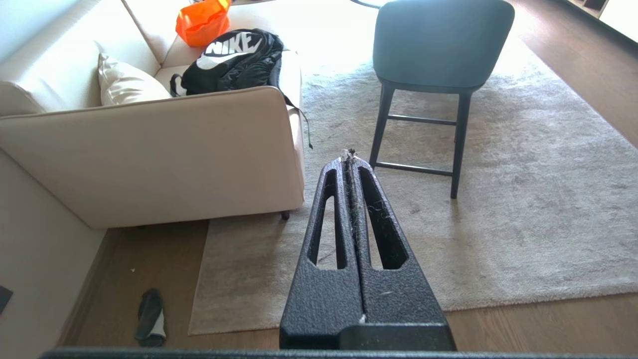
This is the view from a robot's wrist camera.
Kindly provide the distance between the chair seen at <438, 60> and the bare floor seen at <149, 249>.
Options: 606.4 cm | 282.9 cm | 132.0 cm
132.0 cm
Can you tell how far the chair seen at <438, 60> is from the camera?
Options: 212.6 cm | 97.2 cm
97.2 cm
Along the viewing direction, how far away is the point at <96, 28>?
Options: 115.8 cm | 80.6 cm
115.8 cm
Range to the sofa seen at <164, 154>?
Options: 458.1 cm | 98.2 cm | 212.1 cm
98.2 cm
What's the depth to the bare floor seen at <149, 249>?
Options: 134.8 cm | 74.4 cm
134.8 cm
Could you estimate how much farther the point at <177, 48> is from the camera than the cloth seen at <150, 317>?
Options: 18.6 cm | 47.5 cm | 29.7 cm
47.5 cm
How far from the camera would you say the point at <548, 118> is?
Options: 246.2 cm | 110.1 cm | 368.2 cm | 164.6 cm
164.6 cm
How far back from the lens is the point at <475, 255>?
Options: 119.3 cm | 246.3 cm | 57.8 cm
119.3 cm
